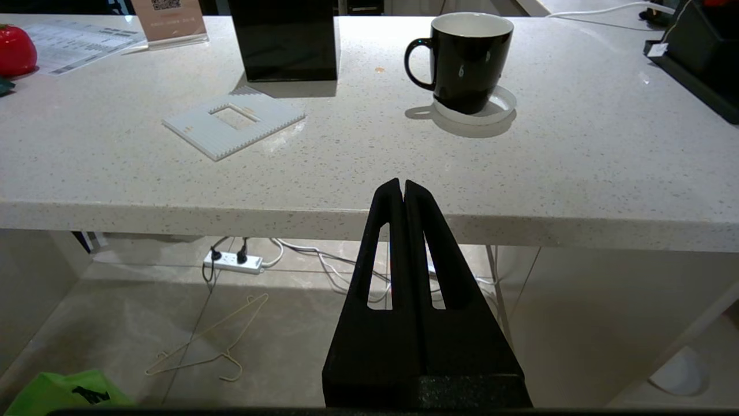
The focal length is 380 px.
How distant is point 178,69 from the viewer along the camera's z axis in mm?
589

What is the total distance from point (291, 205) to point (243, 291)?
1081 mm

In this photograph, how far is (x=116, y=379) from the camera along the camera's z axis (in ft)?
3.680

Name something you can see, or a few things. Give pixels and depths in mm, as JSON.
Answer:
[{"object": "cup", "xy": [468, 61], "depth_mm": 417}]

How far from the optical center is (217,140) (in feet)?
1.407

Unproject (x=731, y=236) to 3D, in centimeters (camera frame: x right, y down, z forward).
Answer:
(33.3, 2.0, 34.1)

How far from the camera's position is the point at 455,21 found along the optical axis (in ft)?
1.488

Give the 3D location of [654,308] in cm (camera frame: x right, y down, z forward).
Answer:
(37.8, 12.4, 49.2)

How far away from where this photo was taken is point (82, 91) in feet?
1.760

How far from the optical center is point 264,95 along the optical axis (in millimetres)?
511

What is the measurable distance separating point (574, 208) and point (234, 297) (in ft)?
3.950

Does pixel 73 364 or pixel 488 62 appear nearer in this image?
pixel 488 62

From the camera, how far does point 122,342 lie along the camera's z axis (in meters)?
1.201

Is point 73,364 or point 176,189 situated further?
point 73,364

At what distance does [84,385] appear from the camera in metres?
0.766

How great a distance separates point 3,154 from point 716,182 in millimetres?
759

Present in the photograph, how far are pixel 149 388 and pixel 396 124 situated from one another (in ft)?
3.738

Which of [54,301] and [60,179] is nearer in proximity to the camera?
[60,179]
